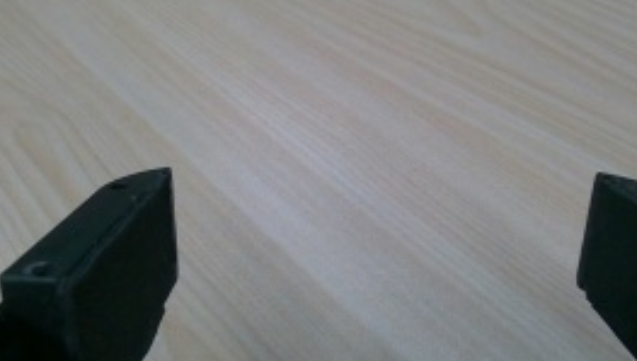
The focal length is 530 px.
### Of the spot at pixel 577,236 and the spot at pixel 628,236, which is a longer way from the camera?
The spot at pixel 577,236.

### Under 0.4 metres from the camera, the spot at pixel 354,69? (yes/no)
Yes.

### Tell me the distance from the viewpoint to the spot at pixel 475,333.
~0.147 metres.

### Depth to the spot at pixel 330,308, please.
~0.153 metres.

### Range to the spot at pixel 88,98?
~0.209 metres.

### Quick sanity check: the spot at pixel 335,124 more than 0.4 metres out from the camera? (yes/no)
No.

